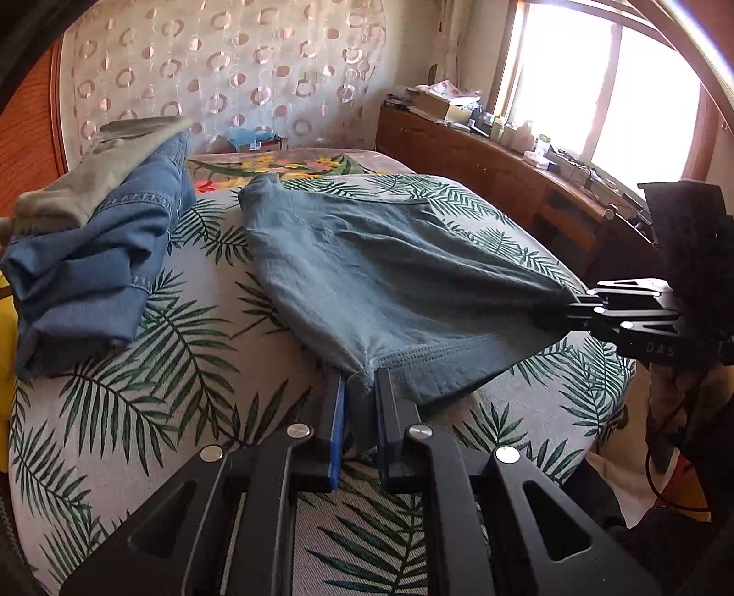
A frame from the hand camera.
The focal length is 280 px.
**Question:** How far back from the lens is the palm-leaf bed cover @ (184, 358)? (Unit: centimetres) Just the number.
**Answer:** 16.6

**Question:** When you look at this photo, can you tell me which of the two, pixel (300, 389) or the cluttered wooden cabinet @ (505, 165), is positioned farther away from the camera that took it?
**Answer:** cluttered wooden cabinet @ (505, 165)

**Question:** How much more depth does pixel (264, 197) have than pixel (130, 363)? (Unit: centimetres) Just the number.
**Answer:** 12.2

**Question:** Which would the camera see as farther away: pixel (499, 228) or pixel (232, 344)?
**Answer:** pixel (499, 228)

**Question:** How far does pixel (291, 308) lie from the point of view of this shot? (Unit: centimetres) Just the number.
**Answer:** 16.8

**Question:** 8cm — is pixel (274, 397) closer than that to the camera? Return a boolean.
**Answer:** false

